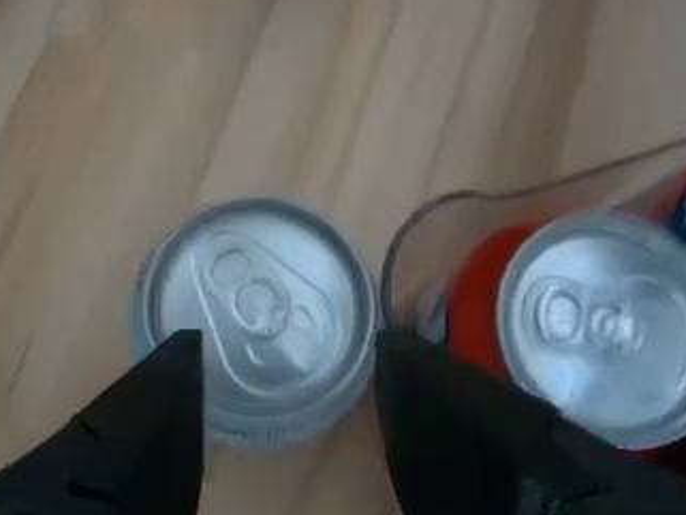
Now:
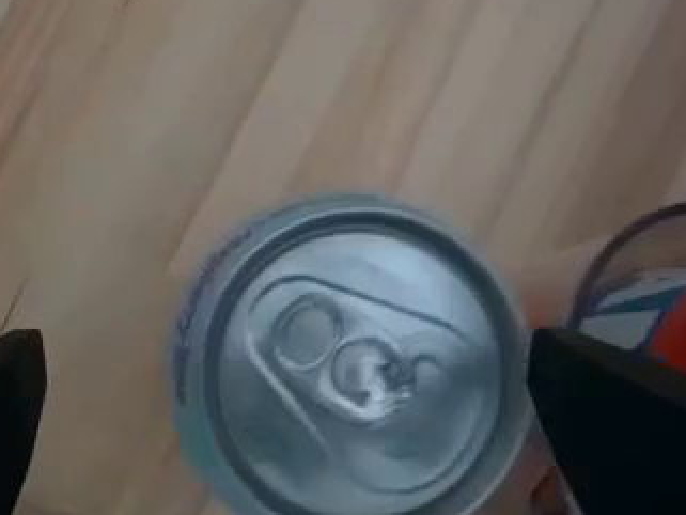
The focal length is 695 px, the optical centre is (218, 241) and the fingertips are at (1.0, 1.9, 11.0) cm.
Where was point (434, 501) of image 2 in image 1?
[313, 394]
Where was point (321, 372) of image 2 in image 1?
[231, 296]
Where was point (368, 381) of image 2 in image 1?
[263, 314]
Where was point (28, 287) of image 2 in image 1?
[35, 340]
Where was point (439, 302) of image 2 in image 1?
[311, 264]
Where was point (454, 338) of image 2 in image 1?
[321, 298]
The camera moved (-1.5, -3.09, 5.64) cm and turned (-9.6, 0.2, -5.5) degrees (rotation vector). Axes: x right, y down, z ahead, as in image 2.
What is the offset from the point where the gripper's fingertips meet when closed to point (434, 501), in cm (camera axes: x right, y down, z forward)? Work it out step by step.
In image 1: (313, 394)
Lens distortion: small
With the camera's turn undone = (313, 394) rotated by (9.6, -0.2, 5.5) degrees = (299, 283)
Shift in y = 283 − 501 = -218 px
Pixels from centre = 283 − 241 = 42 px
Depth = (focal length × move down − pixels from centre × move ahead) / shift = (695 × (-3.09) − 42 × 5.64) / (-218) = (-2147.55 − 236.88) / (-218) = -2384.43 / (-218) = 10.9 cm
Right of the camera = (x − centre x) × depth / focal length = (434 − 218) × 10.9 / 695 = 3.4 cm
Down from the camera = (y − centre y) × depth / focal length = (501 − 241) × 10.9 / 695 = 4.1 cm
From the fingertips = (right, down, depth) − fingertips = (3.4, 4.1, 10.9) − (1.0, 1.9, 11.0) = (2.4, 2.2, -0.1) cm
Between the fingers? no
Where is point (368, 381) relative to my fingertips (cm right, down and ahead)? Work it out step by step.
In image 1: (263, 314)
Lens distortion: small
With the camera's turn undone = (263, 314) rotated by (9.6, -0.2, 5.5) degrees = (259, 201)
Shift in y = 201 − 381 = -180 px
Pixels from centre = 201 − 241 = -40 px
Depth = (focal length × move down − pixels from centre × move ahead) / shift = (695 × (-3.09) − (-40) × 5.64) / (-180) = (-2147.55 − (-225.6)) / (-180) = -1921.95 / (-180) = 10.7 cm
Right of the camera = (x − centre x) × depth / focal length = (368 − 218) × 10.7 / 695 = 2.3 cm
Down from the camera = (y − centre y) × depth / focal length = (381 − 241) × 10.7 / 695 = 2.2 cm
From the fingertips = (right, down, depth) − fingertips = (2.3, 2.2, 10.7) − (1.0, 1.9, 11.0) = (1.3, 0.3, -0.3) cm
Between the fingers? yes
